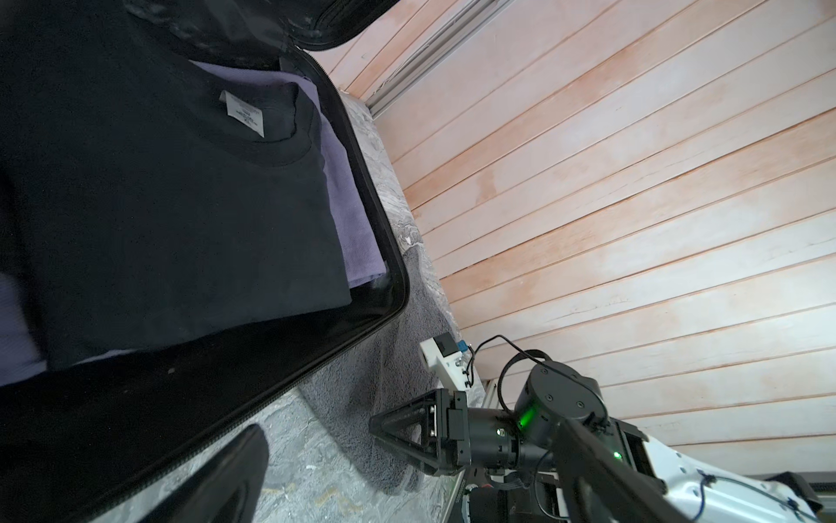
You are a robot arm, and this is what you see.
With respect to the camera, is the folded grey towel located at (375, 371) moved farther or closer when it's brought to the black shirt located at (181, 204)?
closer
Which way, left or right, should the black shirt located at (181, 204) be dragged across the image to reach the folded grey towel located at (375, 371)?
right
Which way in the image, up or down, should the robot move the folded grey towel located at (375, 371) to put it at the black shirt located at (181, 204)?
up
